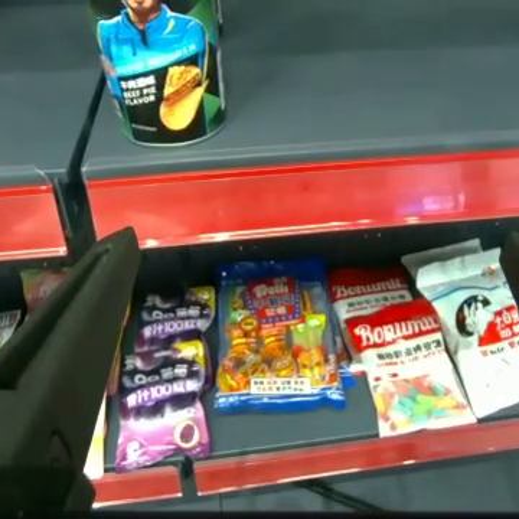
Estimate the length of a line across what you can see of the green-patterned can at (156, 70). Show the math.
Real span ≈ 5.7 cm
Edges: (107, 74), (219, 67)
Span in pixels = √((219 - 107)² + (74 - 67)²) = 112 px
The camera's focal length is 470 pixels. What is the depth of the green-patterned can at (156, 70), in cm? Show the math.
Depth = focal length × real span / span in pixels = 470 × 5.7 / 112 = 23.9 cm
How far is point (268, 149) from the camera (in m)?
0.26
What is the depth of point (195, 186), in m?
0.25
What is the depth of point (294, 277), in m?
0.68
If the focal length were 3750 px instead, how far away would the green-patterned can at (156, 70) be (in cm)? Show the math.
Depth = focal length × real span / span in pixels = 3750 × 5.7 / 112 = 190.8 cm
